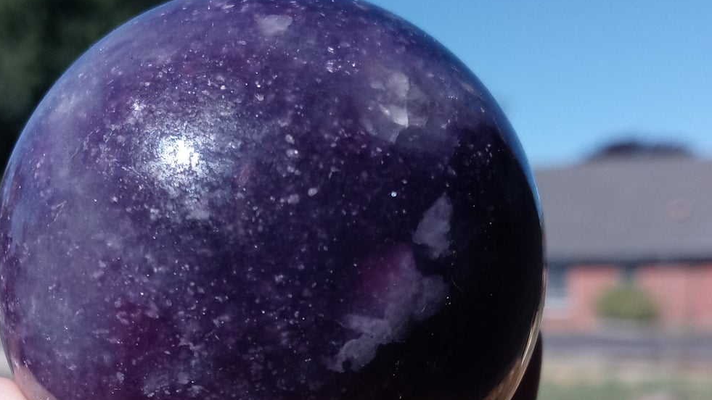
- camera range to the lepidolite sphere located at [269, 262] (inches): 5.9
